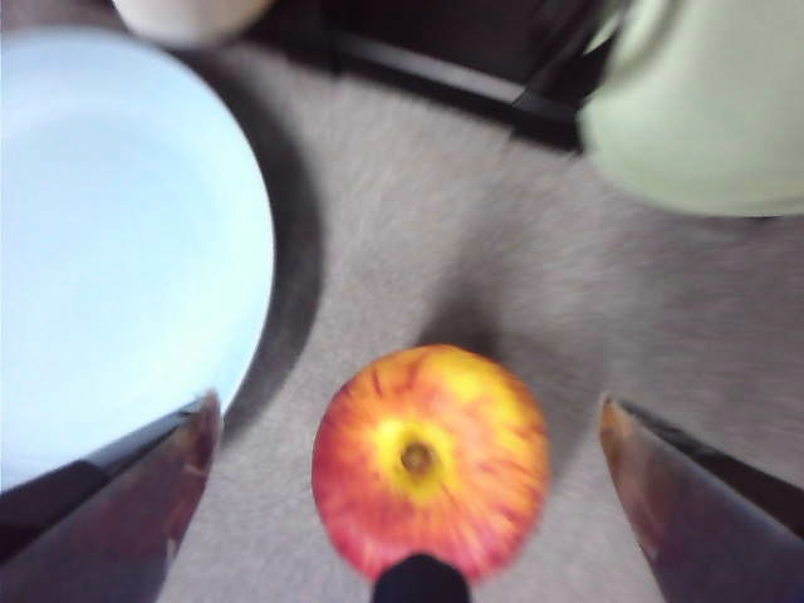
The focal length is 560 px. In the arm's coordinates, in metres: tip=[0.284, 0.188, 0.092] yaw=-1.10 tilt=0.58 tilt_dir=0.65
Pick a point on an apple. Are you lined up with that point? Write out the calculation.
Apple: at (432, 459)
Where the gripper would land: (420, 410)
Error right in the picture ≈ 0.003 m
Error up in the picture ≈ -0.013 m
Picture right, in the arm's axes = (cos(yaw), sin(yaw)) = (cos(-1.10), sin(-1.10)) = (0.454, -0.891)
Picture up, in the arm's axes = (-sin(yaw), cos(yaw)) = (0.891, 0.454)
Move = error right × picture right + error up × picture up = 0.003 × (0.454, -0.891) + (-0.013) × (0.891, 0.454) = (-0.010, -0.009) m
New position = tip + move = (0.284, 0.188) + (-0.010, -0.009) = (0.274, 0.179) m
Length of the move = √((-0.010)² + (-0.009)²) = 0.013 m
Lined up (within 0.02 m)? 0.013 < 0.02, so yes
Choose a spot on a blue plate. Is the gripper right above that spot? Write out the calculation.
Blue plate: at (113, 250)
Where the gripper would land: (420, 410)
Error right in the picture ≈ -0.134 m
Error up in the picture ≈ 0.066 m
Picture right, in the arm's axes = (cos(yaw), sin(yaw)) = (cos(-1.10), sin(-1.10)) = (0.454, -0.891)
Picture up, in the arm's axes = (-sin(yaw), cos(yaw)) = (0.891, 0.454)
Move = error right × picture right + error up × picture up = -0.134 × (0.454, -0.891) + 0.066 × (0.891, 0.454) = (-0.002, 0.149) m
New position = tip + move = (0.284, 0.188) + (-0.002, 0.149) = (0.282, 0.337) m
Length of the move = √((-0.002)² + 0.149²) = 0.149 m
Lined up (within 0.02 m)? 0.149 ≥ 0.02, so no
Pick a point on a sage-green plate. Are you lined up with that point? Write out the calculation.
Sage-green plate: at (704, 108)
Where the gripper would land: (420, 410)
Error right in the picture ≈ 0.088 m
Error up in the picture ≈ 0.096 m
Picture right, in the arm's axes = (cos(yaw), sin(yaw)) = (cos(-1.10), sin(-1.10)) = (0.454, -0.891)
Picture up, in the arm's axes = (-sin(yaw), cos(yaw)) = (0.891, 0.454)
Move = error right × picture right + error up × picture up = 0.088 × (0.454, -0.891) + 0.096 × (0.891, 0.454) = (0.125, -0.035) m
New position = tip + move = (0.284, 0.188) + (0.125, -0.035) = (0.409, 0.153) m
Length of the move = √(0.125² + (-0.035)²) = 0.130 m
Lined up (within 0.02 m)? 0.130 ≥ 0.02, so no
